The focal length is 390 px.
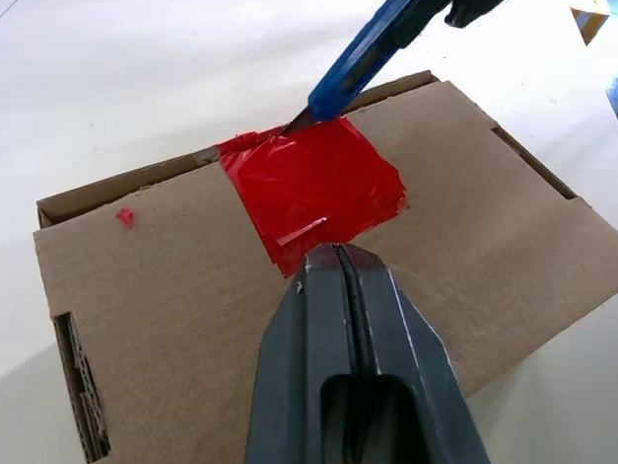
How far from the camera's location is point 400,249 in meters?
0.111

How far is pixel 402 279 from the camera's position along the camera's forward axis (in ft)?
0.349

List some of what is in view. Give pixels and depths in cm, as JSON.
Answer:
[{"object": "cutter", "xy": [362, 62], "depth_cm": 12.7}]

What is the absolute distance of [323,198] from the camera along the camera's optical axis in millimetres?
119

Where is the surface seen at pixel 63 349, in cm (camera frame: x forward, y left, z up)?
(9.2, 5.9, -2.8)

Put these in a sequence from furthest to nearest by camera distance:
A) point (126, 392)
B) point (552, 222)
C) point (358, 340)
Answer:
point (552, 222)
point (126, 392)
point (358, 340)

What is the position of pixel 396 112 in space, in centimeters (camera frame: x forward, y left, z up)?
(14.3, -3.2, 4.4)

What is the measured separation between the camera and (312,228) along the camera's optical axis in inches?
4.46

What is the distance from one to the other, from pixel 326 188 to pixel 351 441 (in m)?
0.075

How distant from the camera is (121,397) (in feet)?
0.281

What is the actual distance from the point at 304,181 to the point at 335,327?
66 mm

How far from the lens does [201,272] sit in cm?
10.3

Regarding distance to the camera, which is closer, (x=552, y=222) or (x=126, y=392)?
(x=126, y=392)

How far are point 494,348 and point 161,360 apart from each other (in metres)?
0.080

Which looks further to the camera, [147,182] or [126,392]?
[147,182]

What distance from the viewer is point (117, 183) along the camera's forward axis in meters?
0.120

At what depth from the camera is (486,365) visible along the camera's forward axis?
93 millimetres

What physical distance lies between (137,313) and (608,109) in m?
0.277
